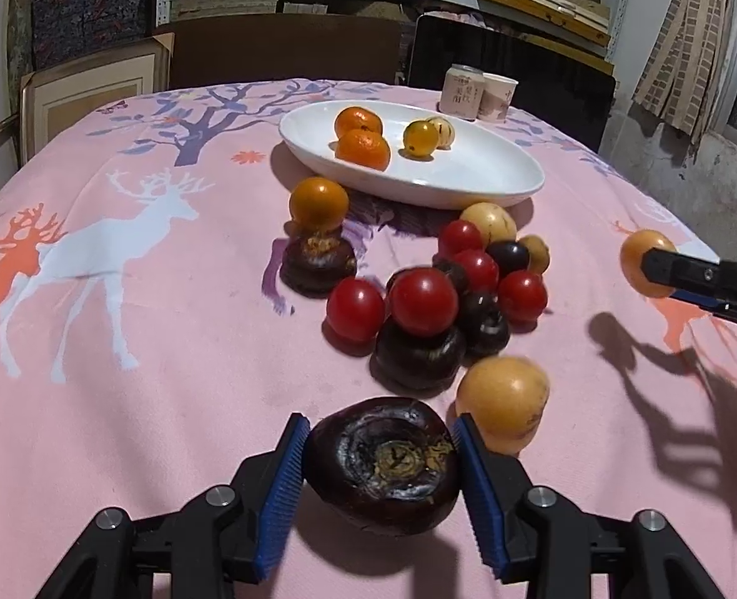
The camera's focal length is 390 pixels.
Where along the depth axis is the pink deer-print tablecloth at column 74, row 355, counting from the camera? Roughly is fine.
0.15m

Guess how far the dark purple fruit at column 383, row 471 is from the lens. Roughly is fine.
0.10m

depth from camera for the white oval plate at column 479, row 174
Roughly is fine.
0.37m

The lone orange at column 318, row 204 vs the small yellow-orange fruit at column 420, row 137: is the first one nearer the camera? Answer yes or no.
Yes

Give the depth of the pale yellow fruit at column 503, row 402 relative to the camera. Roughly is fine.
0.13m

